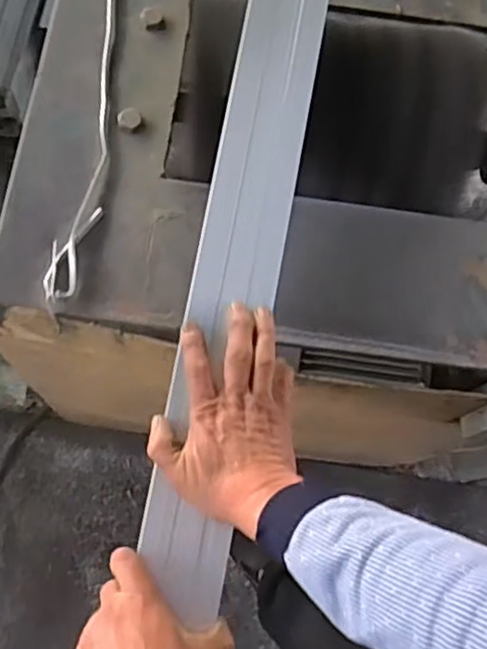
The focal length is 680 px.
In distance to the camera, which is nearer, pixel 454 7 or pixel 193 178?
pixel 193 178

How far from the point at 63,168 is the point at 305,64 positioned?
0.882 ft

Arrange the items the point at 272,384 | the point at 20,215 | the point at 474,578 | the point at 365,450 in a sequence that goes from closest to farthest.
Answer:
the point at 474,578
the point at 272,384
the point at 20,215
the point at 365,450

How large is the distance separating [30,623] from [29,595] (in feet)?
0.165

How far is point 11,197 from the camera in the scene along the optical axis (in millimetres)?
692

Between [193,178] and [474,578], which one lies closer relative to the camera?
[474,578]

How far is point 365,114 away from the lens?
700 mm

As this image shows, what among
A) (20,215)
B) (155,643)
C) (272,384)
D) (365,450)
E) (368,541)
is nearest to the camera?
(368,541)

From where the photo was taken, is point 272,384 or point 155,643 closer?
point 155,643

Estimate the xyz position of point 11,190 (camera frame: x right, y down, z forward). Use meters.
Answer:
(-0.241, -0.140, 0.693)

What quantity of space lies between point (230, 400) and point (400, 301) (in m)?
0.236

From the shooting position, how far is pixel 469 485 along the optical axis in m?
1.457

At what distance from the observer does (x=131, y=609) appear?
0.534 meters

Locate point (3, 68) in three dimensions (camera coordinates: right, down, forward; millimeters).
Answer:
(-468, -498, 1293)

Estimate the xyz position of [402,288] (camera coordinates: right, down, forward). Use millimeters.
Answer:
(165, -38, 712)

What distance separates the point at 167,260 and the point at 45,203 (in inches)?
5.47

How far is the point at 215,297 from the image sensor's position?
617 millimetres

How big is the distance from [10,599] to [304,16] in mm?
1187

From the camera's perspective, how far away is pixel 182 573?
0.576 m

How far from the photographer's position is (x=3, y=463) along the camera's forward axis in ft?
4.520

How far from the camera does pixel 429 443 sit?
3.664ft

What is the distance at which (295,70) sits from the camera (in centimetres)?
66.4

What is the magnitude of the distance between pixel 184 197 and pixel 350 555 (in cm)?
39.9
